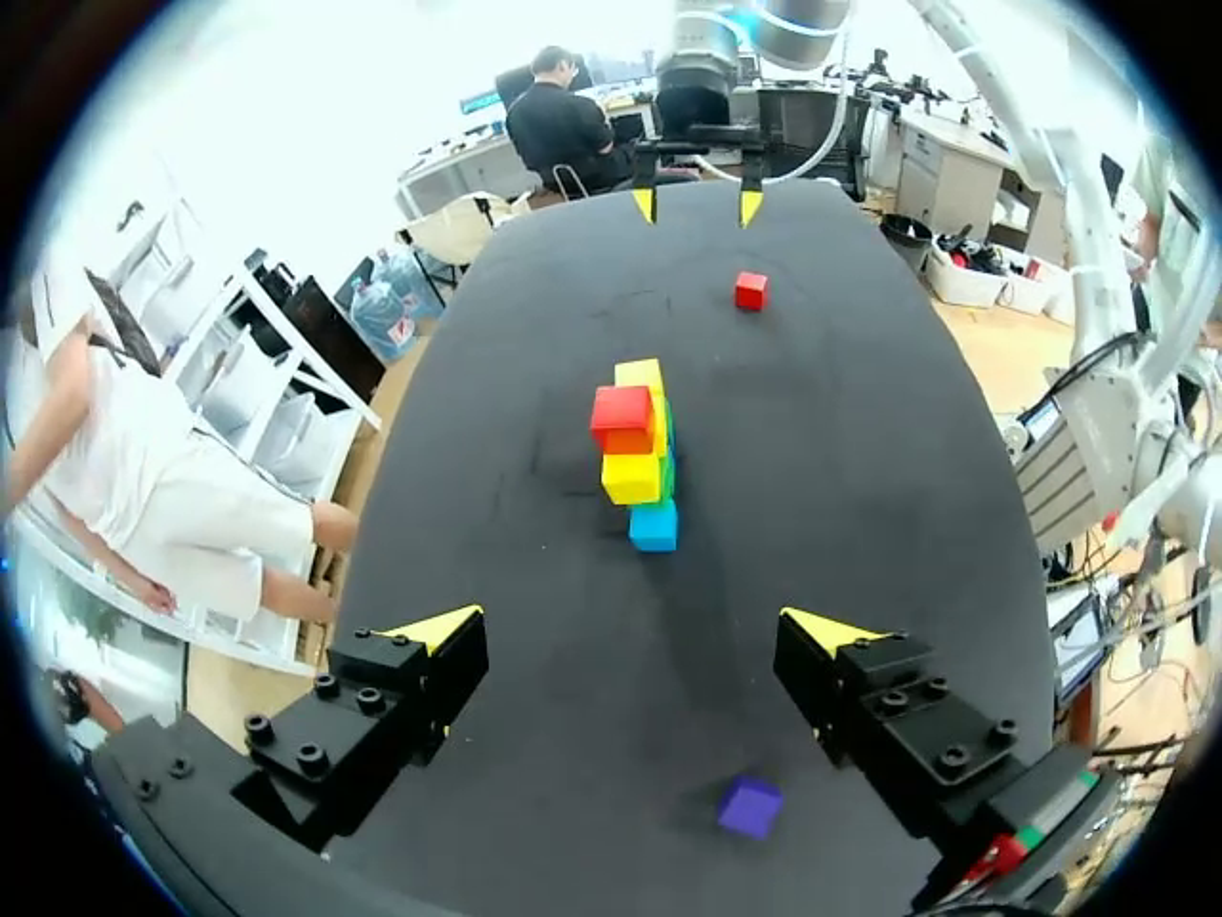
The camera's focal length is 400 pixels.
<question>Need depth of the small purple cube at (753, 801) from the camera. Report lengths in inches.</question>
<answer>Looks like 6.7 in.</answer>
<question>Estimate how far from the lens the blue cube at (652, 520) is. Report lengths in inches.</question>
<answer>10.9 in from the camera.</answer>
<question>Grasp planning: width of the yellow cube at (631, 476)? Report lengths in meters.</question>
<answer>Just about 0.034 m.</answer>
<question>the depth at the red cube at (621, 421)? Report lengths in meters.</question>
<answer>About 0.217 m from the camera.</answer>
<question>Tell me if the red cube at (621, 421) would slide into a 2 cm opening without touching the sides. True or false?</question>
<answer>False</answer>
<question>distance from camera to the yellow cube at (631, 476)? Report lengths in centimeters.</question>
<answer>About 23.3 cm.</answer>
